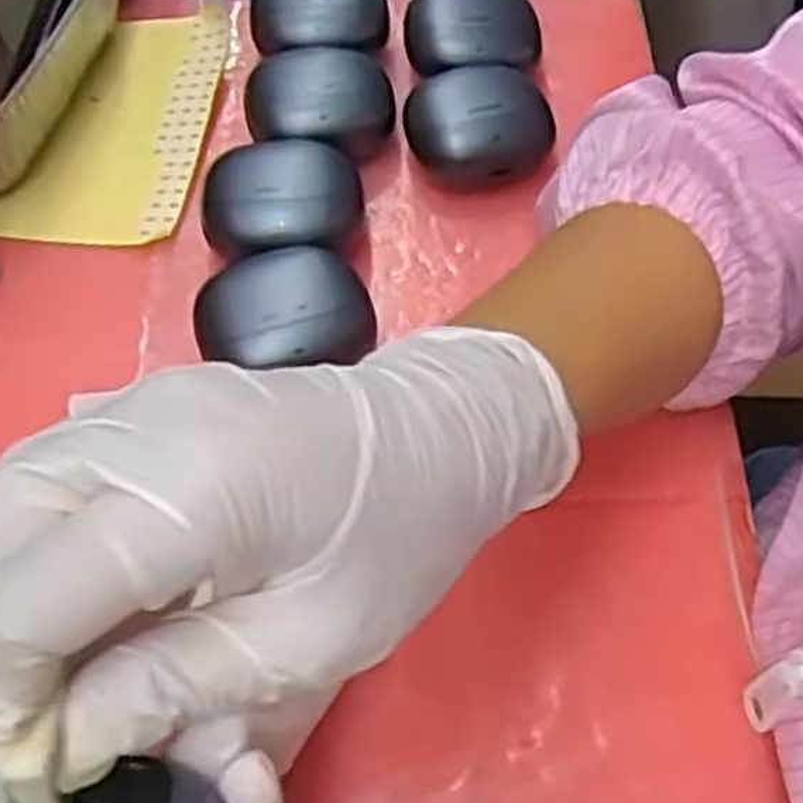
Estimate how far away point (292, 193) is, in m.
0.365
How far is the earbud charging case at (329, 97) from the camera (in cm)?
42.2
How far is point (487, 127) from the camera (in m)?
0.403
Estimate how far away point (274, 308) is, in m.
0.338
